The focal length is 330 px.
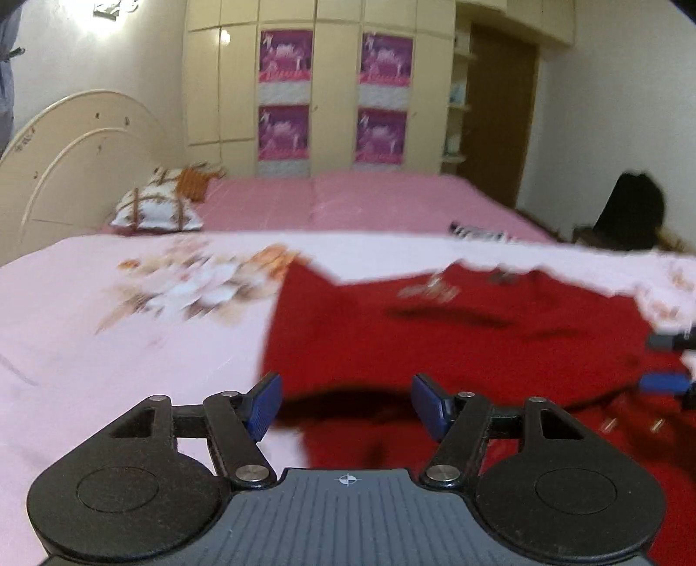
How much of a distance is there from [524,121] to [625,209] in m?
1.607

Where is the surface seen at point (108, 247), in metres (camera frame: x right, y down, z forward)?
(-0.367, -0.083, 0.400)

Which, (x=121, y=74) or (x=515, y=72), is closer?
(x=121, y=74)

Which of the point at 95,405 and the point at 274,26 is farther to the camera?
the point at 274,26

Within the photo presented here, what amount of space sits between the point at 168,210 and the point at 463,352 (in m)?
1.269

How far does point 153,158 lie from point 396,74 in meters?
1.860

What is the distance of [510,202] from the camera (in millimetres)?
3386

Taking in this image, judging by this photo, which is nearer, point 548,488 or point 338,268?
point 548,488

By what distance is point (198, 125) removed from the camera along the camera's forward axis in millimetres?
2137

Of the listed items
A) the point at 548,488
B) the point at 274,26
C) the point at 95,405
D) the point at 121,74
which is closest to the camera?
the point at 548,488

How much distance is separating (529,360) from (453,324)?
0.076 metres

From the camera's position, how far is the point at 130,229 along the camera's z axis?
1063 mm

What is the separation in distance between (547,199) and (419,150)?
5.284ft

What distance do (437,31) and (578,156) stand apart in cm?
173.3

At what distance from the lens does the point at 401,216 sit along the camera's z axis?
4.121 feet

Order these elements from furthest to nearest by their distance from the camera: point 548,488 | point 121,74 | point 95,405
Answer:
point 121,74
point 95,405
point 548,488

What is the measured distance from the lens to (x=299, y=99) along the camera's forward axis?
2153 mm

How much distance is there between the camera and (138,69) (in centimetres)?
125.1

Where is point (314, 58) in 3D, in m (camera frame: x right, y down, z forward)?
(-0.260, -1.821, 1.968)

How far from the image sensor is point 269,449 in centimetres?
18.2

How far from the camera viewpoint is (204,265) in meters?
0.373

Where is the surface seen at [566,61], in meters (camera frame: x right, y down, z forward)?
(2.143, -2.371, 2.041)

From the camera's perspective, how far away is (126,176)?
1.355 m
